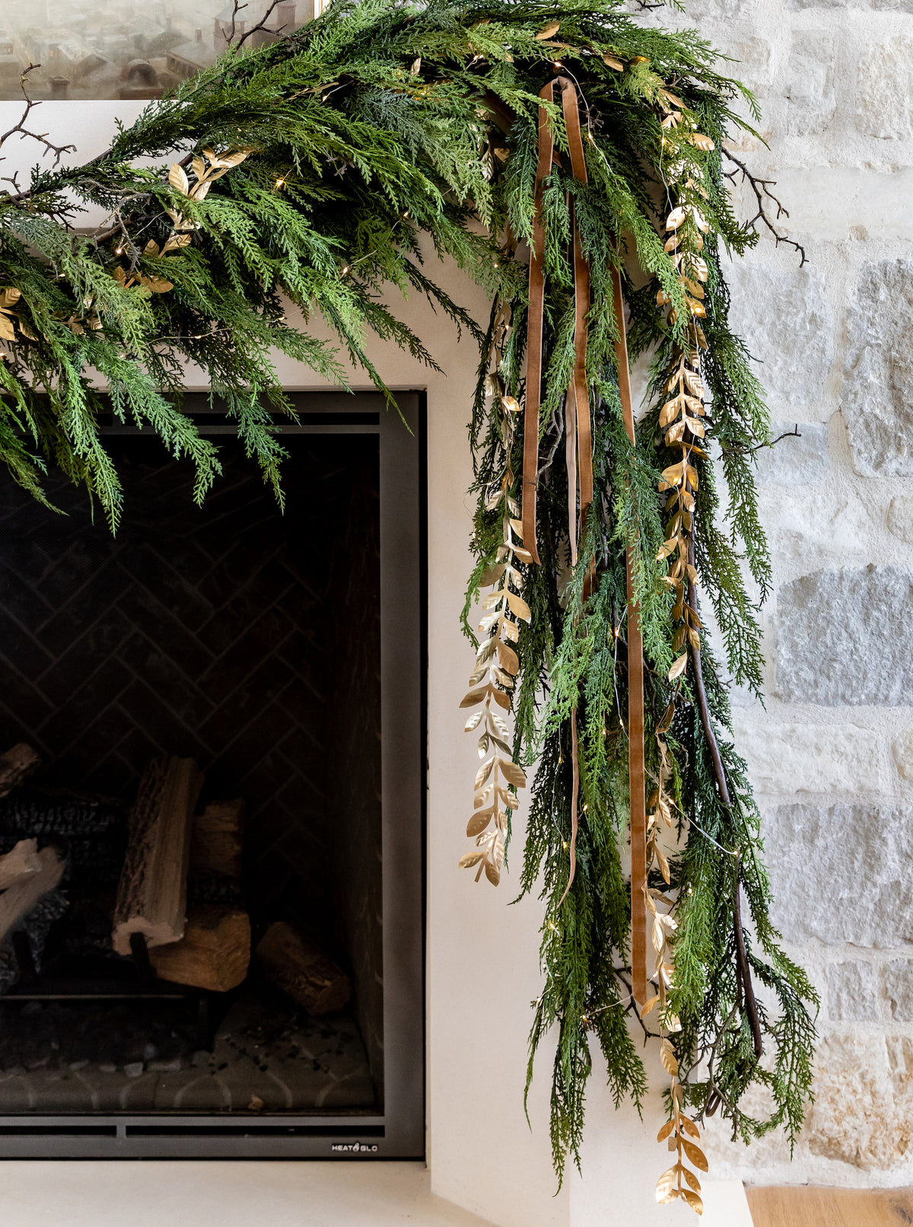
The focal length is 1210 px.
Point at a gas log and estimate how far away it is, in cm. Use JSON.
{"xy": [156, 855], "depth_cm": 180.2}
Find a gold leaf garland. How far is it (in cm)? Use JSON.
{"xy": [685, 581], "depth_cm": 140.0}
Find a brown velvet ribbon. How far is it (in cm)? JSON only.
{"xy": [580, 489], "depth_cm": 135.8}
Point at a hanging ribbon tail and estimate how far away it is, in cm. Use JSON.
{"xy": [637, 717], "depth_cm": 135.3}
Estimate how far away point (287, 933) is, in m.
1.823
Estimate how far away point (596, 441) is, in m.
1.391
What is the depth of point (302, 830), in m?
1.835
